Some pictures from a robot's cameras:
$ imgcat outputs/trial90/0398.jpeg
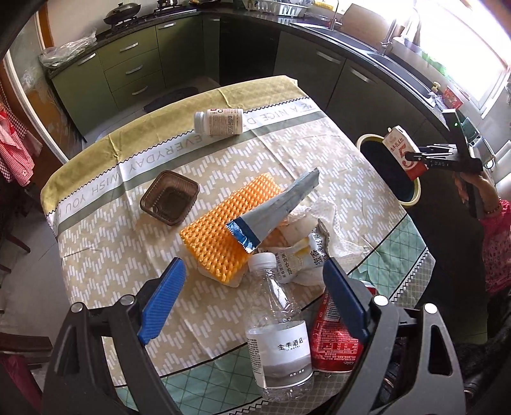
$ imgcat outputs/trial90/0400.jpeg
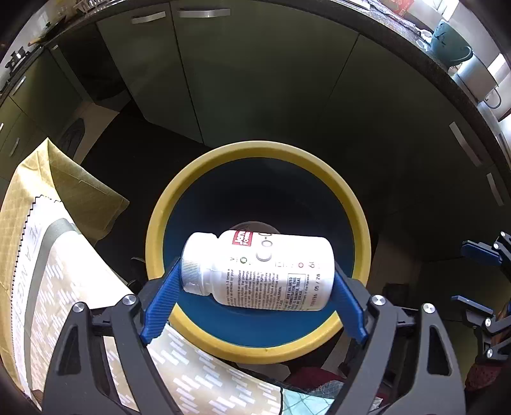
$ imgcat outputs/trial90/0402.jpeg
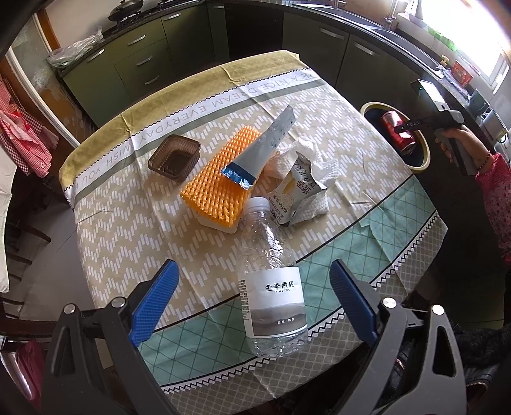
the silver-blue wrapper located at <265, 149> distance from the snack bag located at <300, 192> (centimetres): 6.4
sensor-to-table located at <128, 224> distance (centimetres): 25.7
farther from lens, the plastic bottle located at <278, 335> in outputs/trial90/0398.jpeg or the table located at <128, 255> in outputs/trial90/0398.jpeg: table
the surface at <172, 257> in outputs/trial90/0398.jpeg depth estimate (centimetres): 23.6
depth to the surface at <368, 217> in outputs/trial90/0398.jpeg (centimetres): 29.1
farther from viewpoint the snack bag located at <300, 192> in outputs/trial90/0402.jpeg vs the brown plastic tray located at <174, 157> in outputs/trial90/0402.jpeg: brown plastic tray
